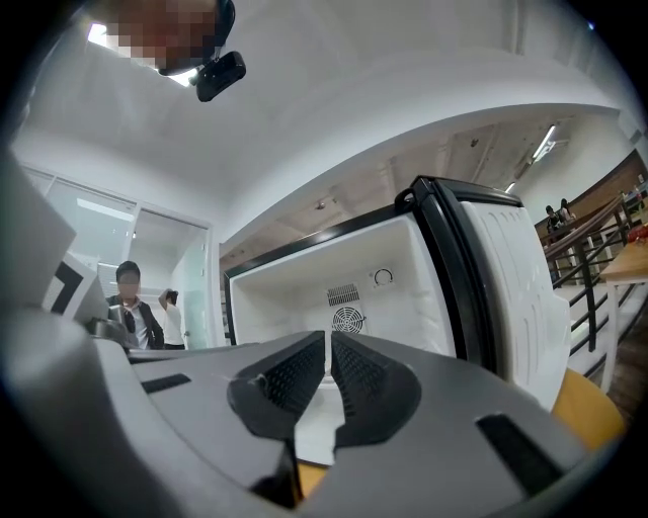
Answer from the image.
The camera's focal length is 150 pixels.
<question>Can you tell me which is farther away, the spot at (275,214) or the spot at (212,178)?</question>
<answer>Checking the spot at (275,214) against the spot at (212,178), the farther from the camera turns out to be the spot at (212,178).</answer>
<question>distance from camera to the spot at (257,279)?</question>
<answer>From the lens, the spot at (257,279) is about 1.0 feet away.</answer>
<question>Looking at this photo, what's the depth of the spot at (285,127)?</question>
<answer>The spot at (285,127) appears at a camera distance of 5.4 feet.</answer>
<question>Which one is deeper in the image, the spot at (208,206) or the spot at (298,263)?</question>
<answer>Seen from the camera, of the spot at (298,263) and the spot at (208,206) the further one is the spot at (208,206).</answer>
